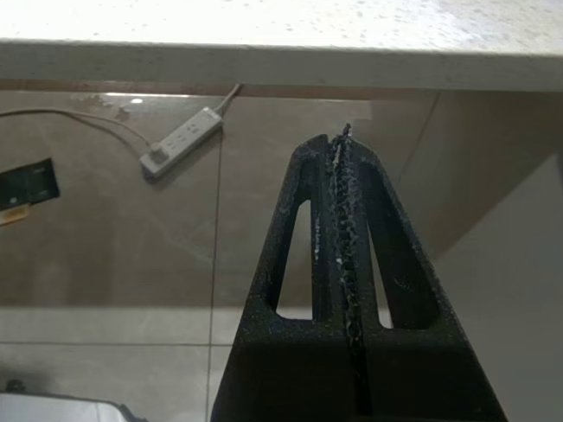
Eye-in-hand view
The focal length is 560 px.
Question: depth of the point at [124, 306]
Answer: I'd estimate 111.7 cm.

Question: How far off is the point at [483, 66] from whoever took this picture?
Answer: Its depth is about 35.7 cm.

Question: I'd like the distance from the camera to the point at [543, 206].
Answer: Roughly 49.9 cm from the viewpoint.

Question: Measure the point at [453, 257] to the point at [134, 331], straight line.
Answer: ~65.4 cm

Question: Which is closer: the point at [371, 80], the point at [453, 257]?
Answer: The point at [371, 80] is nearer.

